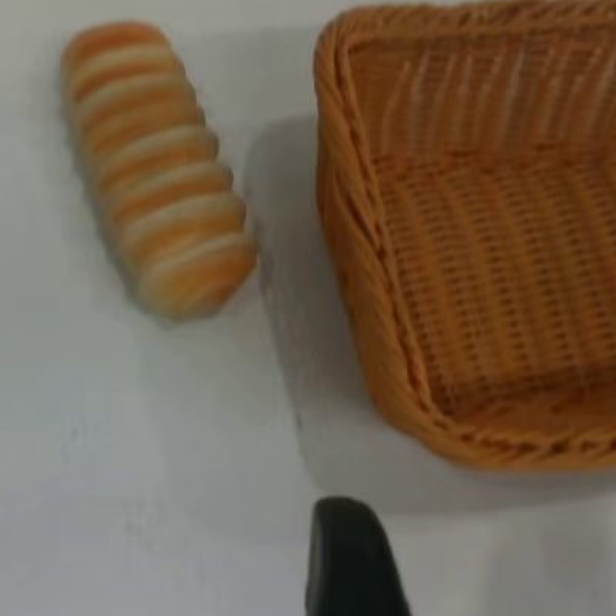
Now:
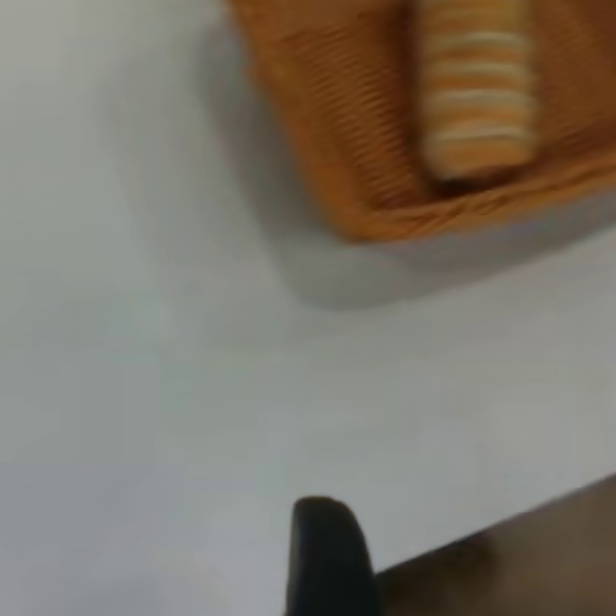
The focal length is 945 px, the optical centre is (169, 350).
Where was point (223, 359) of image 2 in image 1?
[210, 542]
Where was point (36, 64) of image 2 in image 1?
[59, 117]
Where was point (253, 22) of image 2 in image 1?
[347, 145]
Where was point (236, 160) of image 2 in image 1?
[273, 291]
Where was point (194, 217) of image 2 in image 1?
[209, 350]
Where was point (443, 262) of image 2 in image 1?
[495, 476]
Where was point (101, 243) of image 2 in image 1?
[90, 357]
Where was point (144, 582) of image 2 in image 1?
out of view
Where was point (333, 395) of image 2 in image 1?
out of view
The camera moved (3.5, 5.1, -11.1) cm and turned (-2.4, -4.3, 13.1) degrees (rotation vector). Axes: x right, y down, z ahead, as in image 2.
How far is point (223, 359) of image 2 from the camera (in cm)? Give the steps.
Same point in image 1: (210, 542)
Lens distortion: small
With the camera's turn undone = (210, 542) rotated by (2.4, 4.3, -13.1) degrees = (318, 480)
Shift in y = 480 - 359 = 121 px
Pixels from centre = 480 - 350 = 130 px
Depth = (focal length · move down - pixels from centre · move ahead) / shift = (945 · 5.1 - 130 · (-11.1)) / 121 = (4819.5 - (-1443)) / 121 = 6262.5 / 121 = 51.8 cm
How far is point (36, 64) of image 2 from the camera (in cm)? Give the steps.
Same point in image 1: (59, 117)
Lens distortion: small
With the camera's turn undone = (59, 117) rotated by (2.4, 4.3, -13.1) degrees = (75, 100)
Shift in x = 75 - 36 = 39 px
Pixels from centre = 75 - 169 = -94 px
Depth = (focal length · move right - pixels from centre · move ahead) / shift = (945 · 3.5 - (-94) · (-11.1)) / 39 = (3307.5 - 1043.4) / 39 = 2264.1 / 39 = 58.1 cm
